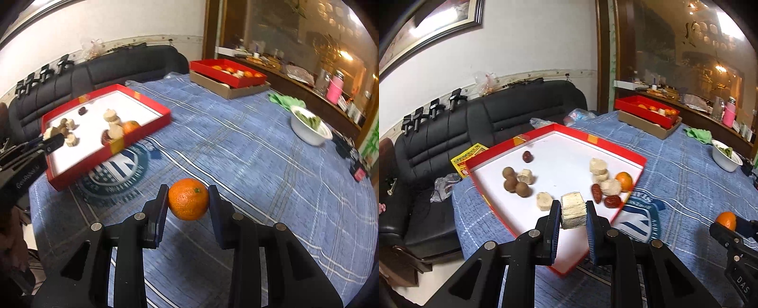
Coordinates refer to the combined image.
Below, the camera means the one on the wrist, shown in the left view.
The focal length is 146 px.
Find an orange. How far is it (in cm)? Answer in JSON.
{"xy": [188, 199], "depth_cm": 9.7}
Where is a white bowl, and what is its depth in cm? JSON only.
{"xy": [310, 129], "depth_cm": 24.5}
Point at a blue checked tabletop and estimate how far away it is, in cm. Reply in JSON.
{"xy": [248, 147], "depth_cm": 25.7}
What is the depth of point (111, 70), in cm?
90.9
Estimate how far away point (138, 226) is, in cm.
6.8
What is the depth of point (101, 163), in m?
0.21
